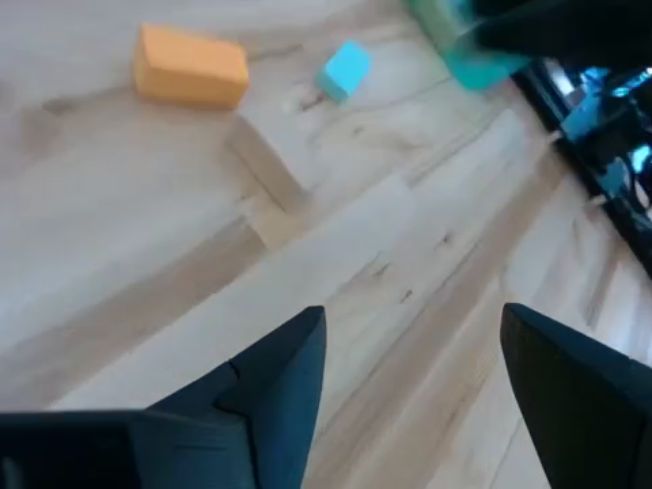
From the viewpoint of this photo, pixel column 201, row 140 is 28.7 cm away.
From the viewpoint of this photo, pixel column 171, row 23 is 31.1 cm away.
From the viewpoint of this photo, pixel column 26, row 237 is 21.8 cm away.
